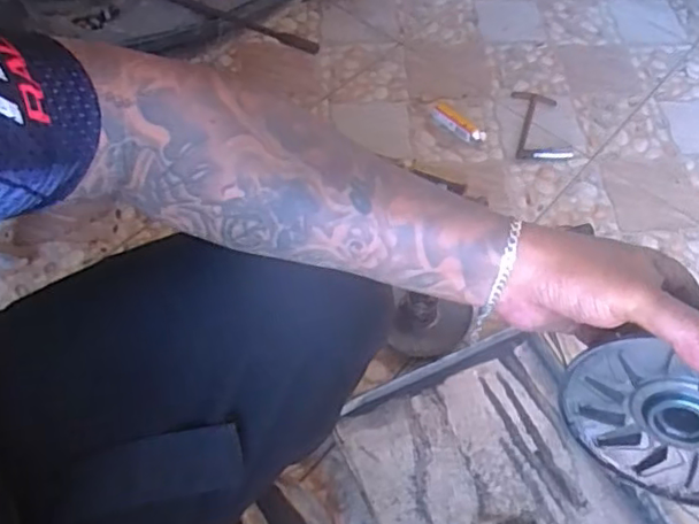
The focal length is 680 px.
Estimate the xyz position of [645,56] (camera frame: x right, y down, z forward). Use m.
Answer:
(0.555, -0.384, 1.207)

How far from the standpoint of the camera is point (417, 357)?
2.836 ft

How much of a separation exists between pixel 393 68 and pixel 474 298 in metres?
0.872

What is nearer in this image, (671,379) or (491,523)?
(671,379)

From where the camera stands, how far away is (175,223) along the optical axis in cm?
38.1

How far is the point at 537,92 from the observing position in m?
1.144

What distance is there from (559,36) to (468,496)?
869 millimetres

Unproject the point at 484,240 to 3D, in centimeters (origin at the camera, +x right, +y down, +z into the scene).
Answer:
(7.3, -1.2, 35.8)

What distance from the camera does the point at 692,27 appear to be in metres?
1.258

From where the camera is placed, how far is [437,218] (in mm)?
360

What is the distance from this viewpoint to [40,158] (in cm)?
32.1

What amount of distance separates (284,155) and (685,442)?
27.9cm

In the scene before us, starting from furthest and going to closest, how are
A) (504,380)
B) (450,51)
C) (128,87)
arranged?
1. (450,51)
2. (504,380)
3. (128,87)

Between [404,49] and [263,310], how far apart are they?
0.914 meters

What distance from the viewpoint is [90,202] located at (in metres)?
0.950

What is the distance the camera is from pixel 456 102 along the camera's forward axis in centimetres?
111.4

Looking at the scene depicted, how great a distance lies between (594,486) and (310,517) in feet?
1.066

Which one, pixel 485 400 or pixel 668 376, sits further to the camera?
pixel 485 400

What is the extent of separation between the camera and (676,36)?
1.248 meters

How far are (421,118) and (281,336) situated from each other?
2.572 feet

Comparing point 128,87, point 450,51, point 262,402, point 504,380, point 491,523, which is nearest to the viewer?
point 128,87

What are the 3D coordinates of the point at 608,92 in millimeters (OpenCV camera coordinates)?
(459, -299, 1149)

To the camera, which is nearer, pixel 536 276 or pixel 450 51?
pixel 536 276
